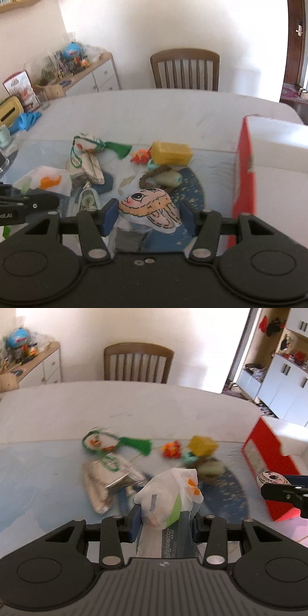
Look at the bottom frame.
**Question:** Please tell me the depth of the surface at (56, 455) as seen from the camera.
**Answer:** 324 mm or so.

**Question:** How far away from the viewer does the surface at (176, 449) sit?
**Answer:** It's 353 mm away.

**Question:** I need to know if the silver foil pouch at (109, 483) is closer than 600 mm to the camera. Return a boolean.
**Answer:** true

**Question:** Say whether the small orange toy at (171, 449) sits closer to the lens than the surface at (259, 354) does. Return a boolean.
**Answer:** true

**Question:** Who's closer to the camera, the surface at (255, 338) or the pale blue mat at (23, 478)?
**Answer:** Should be the pale blue mat at (23, 478).

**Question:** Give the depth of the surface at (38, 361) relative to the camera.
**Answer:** Depth: 664 mm.

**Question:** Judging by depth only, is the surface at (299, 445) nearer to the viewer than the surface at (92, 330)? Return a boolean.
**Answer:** true

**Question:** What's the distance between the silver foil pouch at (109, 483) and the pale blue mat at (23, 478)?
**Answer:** roughly 186 mm

